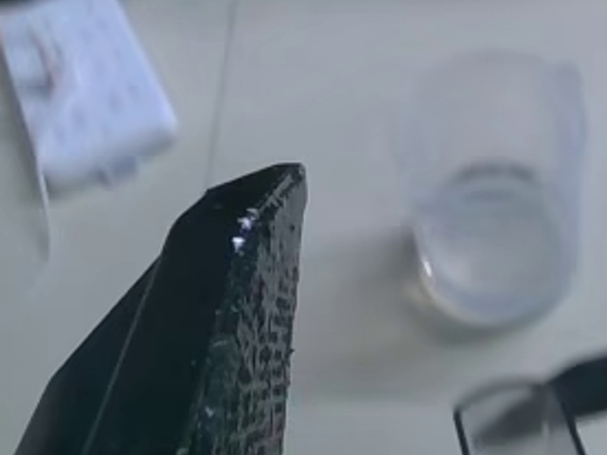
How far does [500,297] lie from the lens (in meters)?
0.443

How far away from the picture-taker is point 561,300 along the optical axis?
43.5cm

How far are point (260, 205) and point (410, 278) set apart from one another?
1.261 feet

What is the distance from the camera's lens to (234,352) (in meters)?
0.072

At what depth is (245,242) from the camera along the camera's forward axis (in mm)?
79

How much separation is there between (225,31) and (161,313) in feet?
1.910

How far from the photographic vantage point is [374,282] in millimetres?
468

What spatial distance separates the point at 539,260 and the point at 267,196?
1.256 ft

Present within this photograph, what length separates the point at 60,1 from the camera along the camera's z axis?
0.653 m

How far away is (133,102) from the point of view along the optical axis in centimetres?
56.9

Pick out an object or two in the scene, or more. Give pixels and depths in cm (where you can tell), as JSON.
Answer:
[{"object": "clear tumbler", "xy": [489, 187]}, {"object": "white power strip", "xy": [93, 75], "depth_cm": 59.2}]

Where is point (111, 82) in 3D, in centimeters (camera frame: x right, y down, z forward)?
(-12.6, -9.7, 58.4)

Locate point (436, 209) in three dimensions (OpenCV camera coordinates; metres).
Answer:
(0.074, -0.010, 0.481)

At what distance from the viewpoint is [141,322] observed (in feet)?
0.237

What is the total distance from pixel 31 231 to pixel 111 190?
5.2 centimetres
